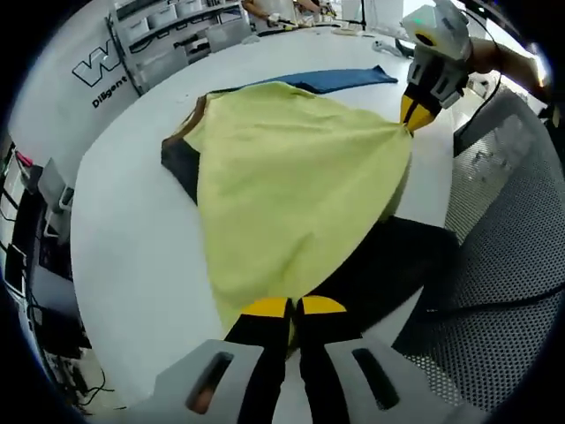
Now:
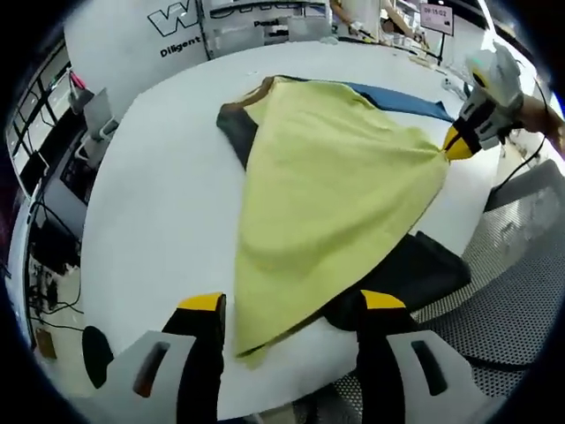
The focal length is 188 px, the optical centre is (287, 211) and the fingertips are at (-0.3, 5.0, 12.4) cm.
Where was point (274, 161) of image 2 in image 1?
[225, 187]
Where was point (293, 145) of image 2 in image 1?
[241, 163]
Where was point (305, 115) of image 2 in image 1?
[246, 126]
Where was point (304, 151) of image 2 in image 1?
[255, 166]
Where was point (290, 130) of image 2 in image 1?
[234, 147]
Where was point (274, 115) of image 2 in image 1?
[214, 136]
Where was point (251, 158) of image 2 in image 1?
[200, 190]
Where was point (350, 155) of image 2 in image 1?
[302, 157]
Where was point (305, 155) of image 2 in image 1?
[258, 171]
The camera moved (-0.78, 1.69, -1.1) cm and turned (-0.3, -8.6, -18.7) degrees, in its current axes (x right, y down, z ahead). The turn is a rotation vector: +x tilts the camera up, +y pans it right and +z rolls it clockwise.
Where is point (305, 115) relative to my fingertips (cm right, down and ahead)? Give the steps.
In image 1: (246, 126)
Lens distortion: small
Without the rotation = (246, 126) rotated by (0.3, 8.6, 18.7) degrees = (303, 122)
Parallax in y = 122 - 115 = 7 px, too small to triangulate
Estimated depth ≈ 24.5 cm
Right of the camera ≈ 2.7 cm
Down from the camera ≈ -13.9 cm
Offset = (right, down, depth) - fingertips = (2.7, -13.9, 24.5) - (-0.3, 5.0, 12.4) = (3.0, -18.9, 12.1) cm
If I closed now, would that point be between the fingertips? no
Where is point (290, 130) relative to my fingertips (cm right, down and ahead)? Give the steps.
In image 1: (234, 147)
Lens distortion: small
Without the rotation = (234, 147) rotated by (0.3, 8.6, 18.7) degrees = (286, 138)
Parallax in y = 138 - 130 = 8 px, too small to triangulate
Estimated depth ≈ 22.5 cm
Right of the camera ≈ 0.5 cm
Down from the camera ≈ -10.4 cm
Offset = (right, down, depth) - fingertips = (0.5, -10.4, 22.5) - (-0.3, 5.0, 12.4) = (0.8, -15.4, 10.1) cm
If I closed now, would that point be between the fingertips? no
